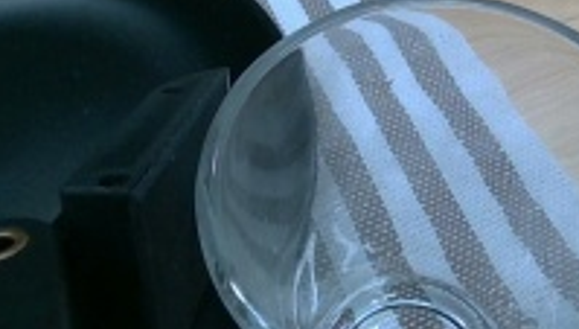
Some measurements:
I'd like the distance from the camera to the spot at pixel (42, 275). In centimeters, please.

It's about 6.8 centimeters away.

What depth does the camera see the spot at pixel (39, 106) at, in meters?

Roughly 0.227 meters.

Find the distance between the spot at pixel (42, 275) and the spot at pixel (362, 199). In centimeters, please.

Looks like 7.7 centimeters.

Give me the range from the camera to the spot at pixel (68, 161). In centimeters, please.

It's roughly 21.5 centimeters from the lens.

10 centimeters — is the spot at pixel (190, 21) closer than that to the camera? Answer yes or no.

No.

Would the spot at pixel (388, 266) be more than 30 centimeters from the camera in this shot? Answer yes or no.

No.

